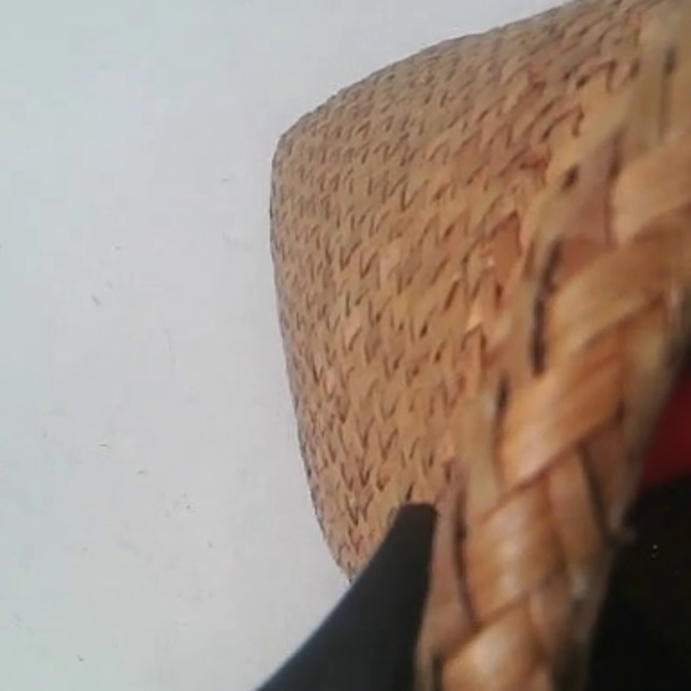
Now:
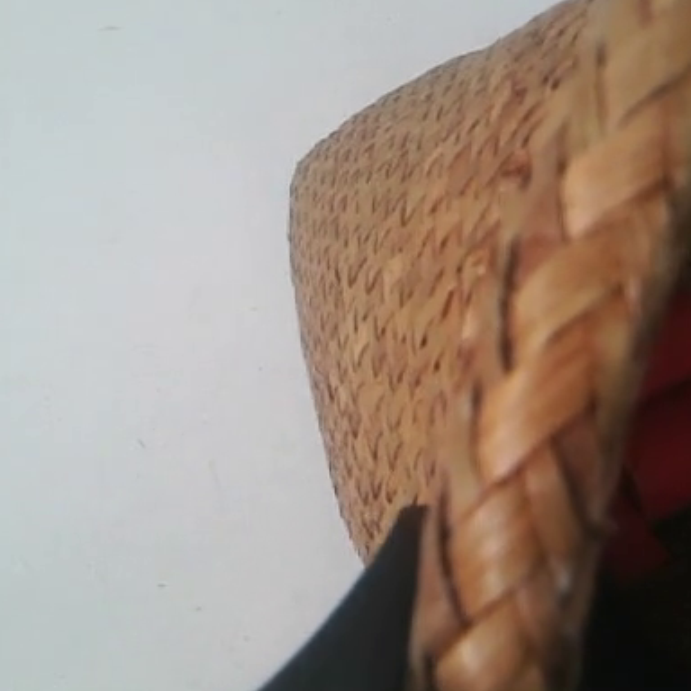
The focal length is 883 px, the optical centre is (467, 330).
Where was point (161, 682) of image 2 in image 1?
[101, 541]
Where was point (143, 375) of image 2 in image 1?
[111, 232]
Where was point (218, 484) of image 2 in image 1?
[179, 355]
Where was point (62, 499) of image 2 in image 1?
[14, 345]
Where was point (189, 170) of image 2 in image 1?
[181, 26]
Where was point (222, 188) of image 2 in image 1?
[214, 51]
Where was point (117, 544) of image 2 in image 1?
[69, 399]
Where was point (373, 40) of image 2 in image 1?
out of view
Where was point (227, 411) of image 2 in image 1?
[196, 282]
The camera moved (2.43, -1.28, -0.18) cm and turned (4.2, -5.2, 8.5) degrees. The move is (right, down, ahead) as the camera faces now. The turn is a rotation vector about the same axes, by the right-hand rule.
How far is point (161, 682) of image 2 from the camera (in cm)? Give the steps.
Match in image 1: (101, 541)
Lens distortion: small
Corrected for the turn = (101, 541) rotated by (-4.2, 5.2, -8.5) degrees = (224, 649)
Disparity in x = 224 - 161 = 63 px
Pixels from centre = 224 - 467 = -243 px
Depth = (focal length * move right - pixels from centre * move ahead) / disparity = (883 * 2.43 - (-243) * (-0.18)) / 63 = (2145.69 - 43.74) / 63 = 2101.95 / 63 = 33.4 cm
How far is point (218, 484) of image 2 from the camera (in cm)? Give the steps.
Match in image 1: (179, 355)
Lens distortion: small
Corrected for the turn = (179, 355) rotated by (-4.2, 5.2, -8.5) degrees = (275, 454)
Disparity in x = 275 - 218 = 57 px
Pixels from centre = 275 - 467 = -192 px
Depth = (focal length * move right - pixels from centre * move ahead) / disparity = (883 * 2.43 - (-192) * (-0.18)) / 57 = (2145.69 - 34.56) / 57 = 2111.13 / 57 = 37.0 cm
